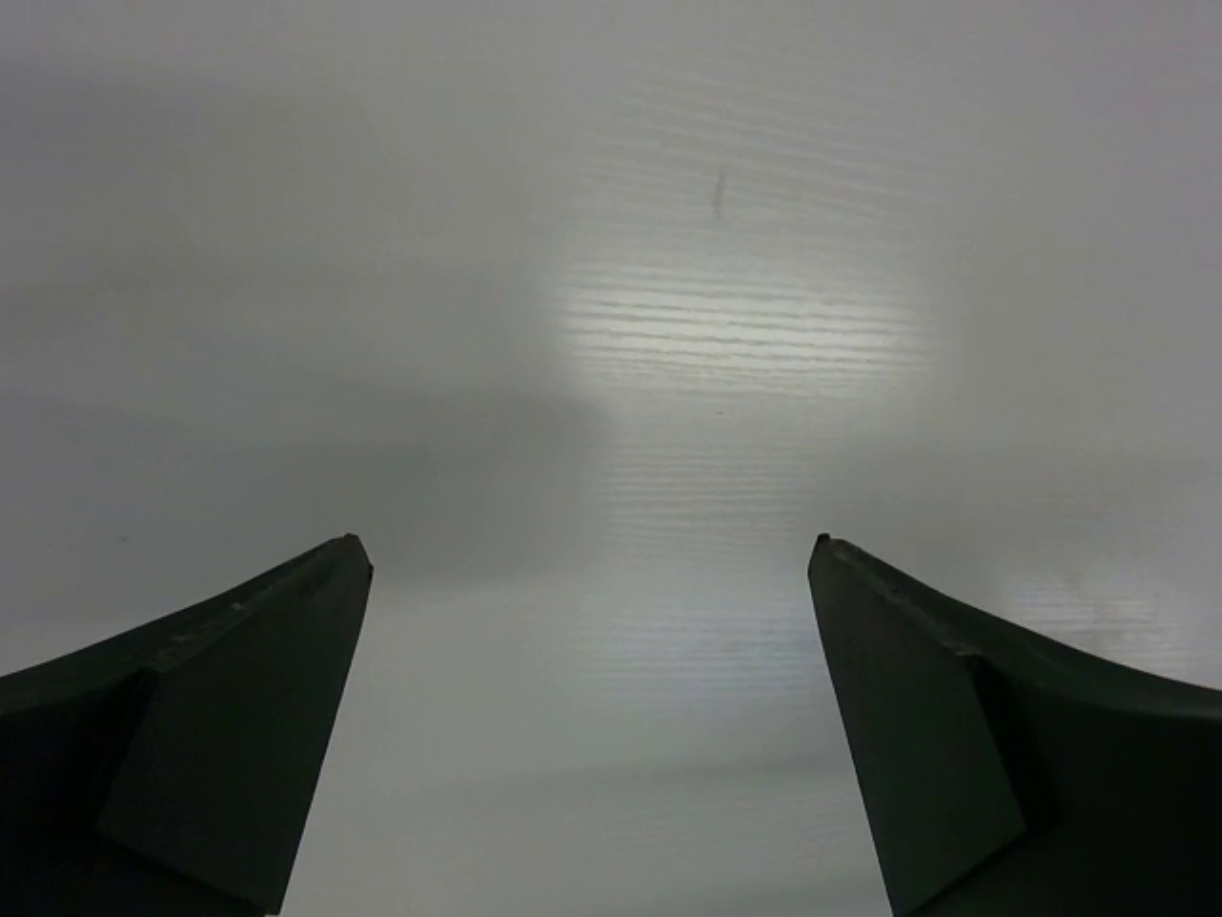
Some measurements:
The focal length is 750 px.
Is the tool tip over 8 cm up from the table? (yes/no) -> yes
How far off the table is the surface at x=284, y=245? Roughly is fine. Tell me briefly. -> Relative to the table, the height of the surface at x=284, y=245 is 0 cm.
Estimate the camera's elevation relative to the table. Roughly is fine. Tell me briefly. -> The lens's height over the table is 24 cm.
